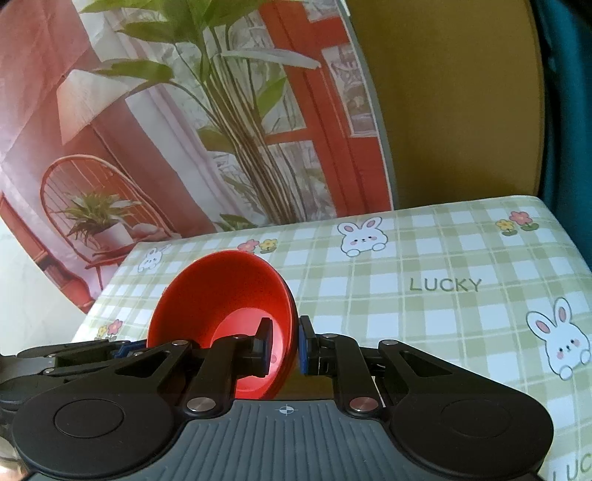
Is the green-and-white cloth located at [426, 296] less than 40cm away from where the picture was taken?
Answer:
yes
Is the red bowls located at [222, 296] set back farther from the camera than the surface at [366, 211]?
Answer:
no
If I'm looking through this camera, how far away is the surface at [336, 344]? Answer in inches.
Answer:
3.7in
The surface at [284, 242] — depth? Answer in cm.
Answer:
46.3cm
